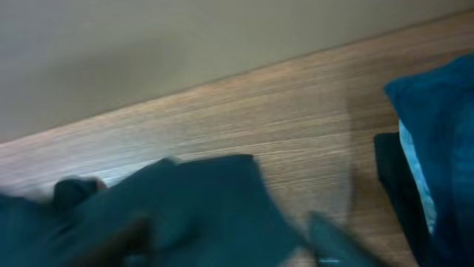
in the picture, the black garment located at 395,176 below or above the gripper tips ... Above
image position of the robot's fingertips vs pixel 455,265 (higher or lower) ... Higher
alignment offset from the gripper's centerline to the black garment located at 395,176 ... Right by 6.8 inches / down by 3.1 inches
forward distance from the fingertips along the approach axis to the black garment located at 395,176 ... 5.6 inches
